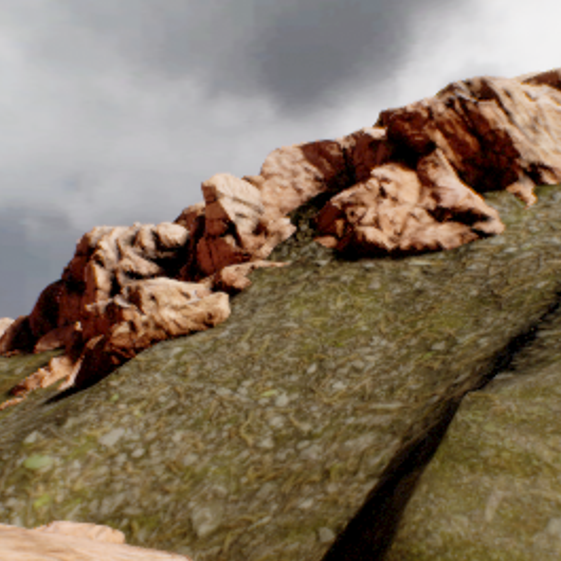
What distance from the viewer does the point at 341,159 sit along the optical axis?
6505cm

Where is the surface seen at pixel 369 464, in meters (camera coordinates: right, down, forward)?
(3.54, 7.22, 26.13)

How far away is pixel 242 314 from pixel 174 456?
1578 cm

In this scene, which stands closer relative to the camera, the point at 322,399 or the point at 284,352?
the point at 322,399

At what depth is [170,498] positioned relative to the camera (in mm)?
29497

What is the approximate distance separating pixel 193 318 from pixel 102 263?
78.2 ft

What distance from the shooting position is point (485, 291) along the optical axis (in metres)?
40.0

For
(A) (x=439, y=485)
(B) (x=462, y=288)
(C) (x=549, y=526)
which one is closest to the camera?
(C) (x=549, y=526)

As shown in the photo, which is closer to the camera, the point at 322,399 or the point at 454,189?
the point at 322,399

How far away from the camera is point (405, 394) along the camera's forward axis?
31.0m

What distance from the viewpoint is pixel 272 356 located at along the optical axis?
39869mm

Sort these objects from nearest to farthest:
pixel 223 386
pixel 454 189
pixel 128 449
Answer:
pixel 128 449 < pixel 223 386 < pixel 454 189

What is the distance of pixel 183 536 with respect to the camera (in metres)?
26.4

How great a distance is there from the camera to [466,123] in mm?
56740

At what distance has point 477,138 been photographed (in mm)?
56474

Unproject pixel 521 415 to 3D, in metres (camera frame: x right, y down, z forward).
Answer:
(6.71, 3.75, 18.29)

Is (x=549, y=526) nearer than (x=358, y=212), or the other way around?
(x=549, y=526)

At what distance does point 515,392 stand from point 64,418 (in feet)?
85.4

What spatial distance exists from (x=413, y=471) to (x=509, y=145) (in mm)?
44161

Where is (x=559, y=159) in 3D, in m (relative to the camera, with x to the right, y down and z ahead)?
(23.82, -10.18, 56.56)

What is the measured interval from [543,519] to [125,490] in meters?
21.0

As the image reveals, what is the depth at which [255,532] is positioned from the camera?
24628 mm

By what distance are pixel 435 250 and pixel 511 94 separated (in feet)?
61.6
